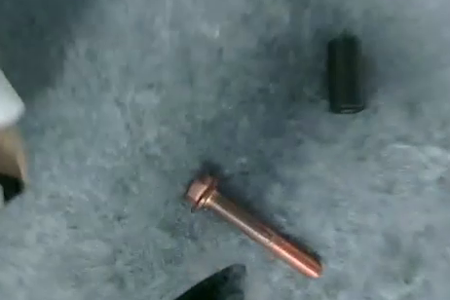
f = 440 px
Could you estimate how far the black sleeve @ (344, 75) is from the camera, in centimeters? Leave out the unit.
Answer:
21.0
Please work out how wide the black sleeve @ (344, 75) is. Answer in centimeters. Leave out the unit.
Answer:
1.7
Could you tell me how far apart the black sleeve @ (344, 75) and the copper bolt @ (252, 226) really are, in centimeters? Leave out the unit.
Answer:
8.4
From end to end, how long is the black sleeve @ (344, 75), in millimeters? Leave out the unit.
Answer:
37
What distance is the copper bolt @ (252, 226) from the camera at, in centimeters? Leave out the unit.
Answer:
20.5
